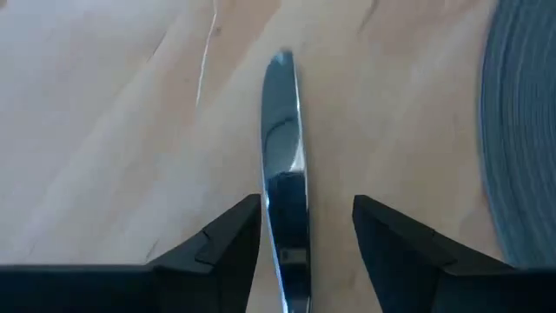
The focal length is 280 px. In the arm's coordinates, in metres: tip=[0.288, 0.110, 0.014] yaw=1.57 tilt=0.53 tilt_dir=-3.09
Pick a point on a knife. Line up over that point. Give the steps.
Knife: at (286, 187)
Where the gripper would land: (304, 208)
Error right in the image ~ -0.008 m
Error up in the image ~ 0.010 m
Image right, in the arm's axes = (cos(yaw), sin(yaw)) = (cos(1.57), sin(1.57)) = (0.001, 1.000)
Image up, in the arm's axes = (-sin(yaw), cos(yaw)) = (-1.000, 0.001)
Move = error right * image right + error up * image up = -0.008 * (0.001, 1.000) + 0.010 * (-1.000, 0.001) = (-0.010, -0.008) m
New position = tip + move = (0.288, 0.110) + (-0.010, -0.008) = (0.278, 0.102) m
Length of the move = sqrt((-0.010)**2 + (-0.008)**2) = 0.013 m
Lined up before the move (within 0.02 m)? 0.013 < 0.02, so yes
